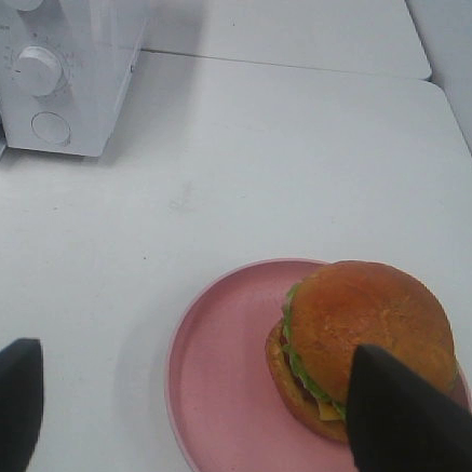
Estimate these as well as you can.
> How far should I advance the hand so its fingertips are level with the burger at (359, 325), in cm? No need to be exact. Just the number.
17
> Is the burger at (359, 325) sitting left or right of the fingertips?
right
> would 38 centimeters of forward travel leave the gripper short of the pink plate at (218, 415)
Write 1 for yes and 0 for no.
0
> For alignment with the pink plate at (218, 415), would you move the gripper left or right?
right
